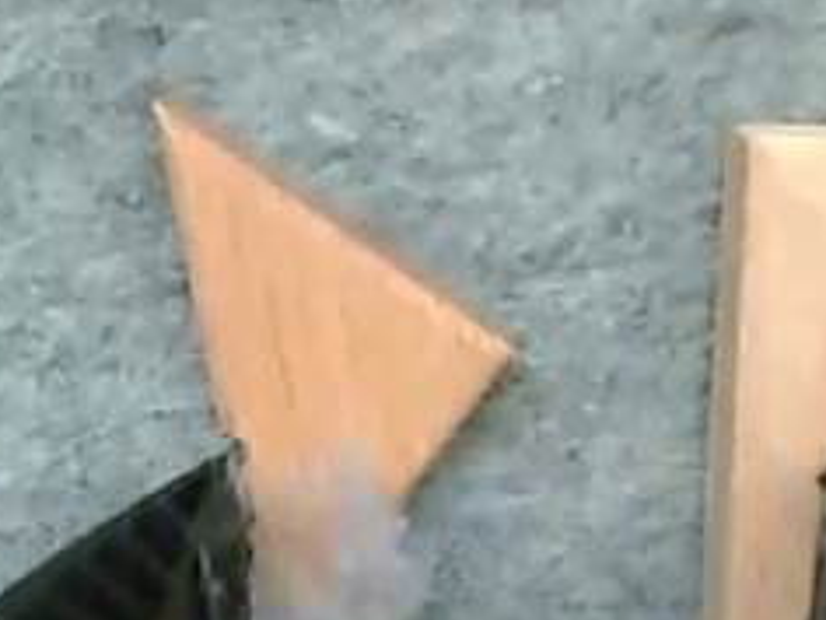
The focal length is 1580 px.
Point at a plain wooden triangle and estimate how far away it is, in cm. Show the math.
Pixel: (334, 348)
Endpoints: (215, 398), (341, 222)
Span in the image = √((341 − 215)² + (398 − 222)²) = 216 px
Actual span ≈ 1.9 cm
Distance from the camera = focal length × actual span ÷ span in the image = 1580 × 1.9 ÷ 216 = 13.9 cm
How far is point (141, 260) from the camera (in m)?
0.14
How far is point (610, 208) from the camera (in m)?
0.13
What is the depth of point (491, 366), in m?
0.13
